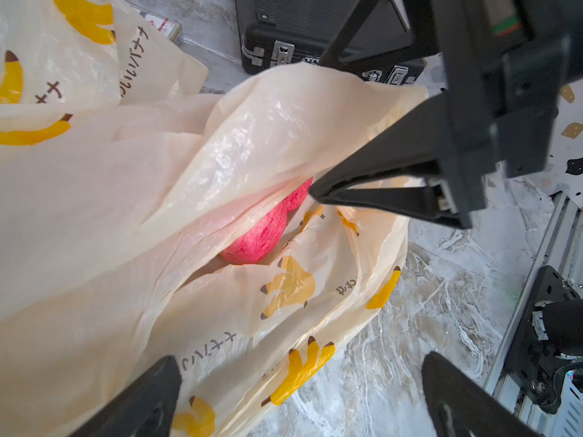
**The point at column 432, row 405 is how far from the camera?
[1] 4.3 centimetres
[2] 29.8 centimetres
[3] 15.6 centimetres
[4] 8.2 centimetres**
4

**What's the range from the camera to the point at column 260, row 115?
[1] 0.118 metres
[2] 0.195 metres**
1

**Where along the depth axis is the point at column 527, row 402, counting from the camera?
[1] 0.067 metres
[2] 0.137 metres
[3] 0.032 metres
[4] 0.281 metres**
4

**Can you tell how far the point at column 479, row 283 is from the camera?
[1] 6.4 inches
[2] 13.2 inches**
2

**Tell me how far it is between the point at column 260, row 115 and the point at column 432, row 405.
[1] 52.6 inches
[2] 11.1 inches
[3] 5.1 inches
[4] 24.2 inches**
3

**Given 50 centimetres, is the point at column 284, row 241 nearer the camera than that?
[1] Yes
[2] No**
1

